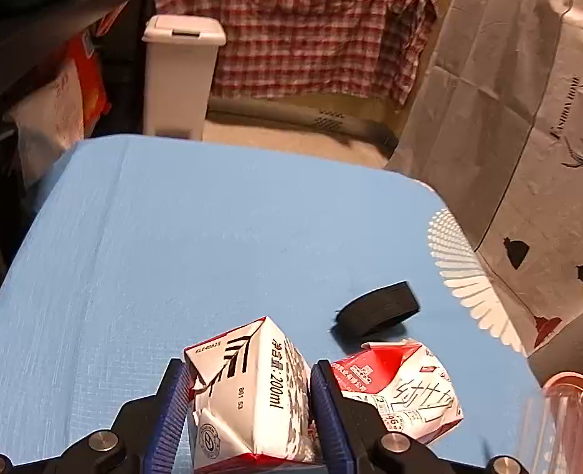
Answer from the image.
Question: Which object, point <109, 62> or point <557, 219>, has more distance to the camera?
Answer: Looks like point <109, 62>.

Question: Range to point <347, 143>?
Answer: Roughly 132.7 centimeters from the viewpoint.

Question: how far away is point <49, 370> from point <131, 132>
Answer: Around 81.7 centimeters.

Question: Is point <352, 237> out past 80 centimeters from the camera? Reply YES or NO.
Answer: NO

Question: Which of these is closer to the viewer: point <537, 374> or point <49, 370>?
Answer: I'd say point <49, 370>.

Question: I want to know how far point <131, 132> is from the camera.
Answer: About 88.7 centimeters from the camera.

